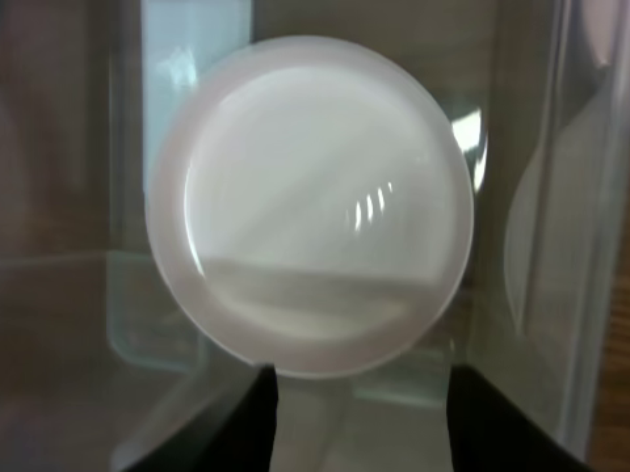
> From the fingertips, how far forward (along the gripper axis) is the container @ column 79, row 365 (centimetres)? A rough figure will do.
Roughly 17 centimetres.
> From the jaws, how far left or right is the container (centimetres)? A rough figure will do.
20 centimetres left.
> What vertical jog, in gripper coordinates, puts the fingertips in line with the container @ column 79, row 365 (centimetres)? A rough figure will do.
15 centimetres down.
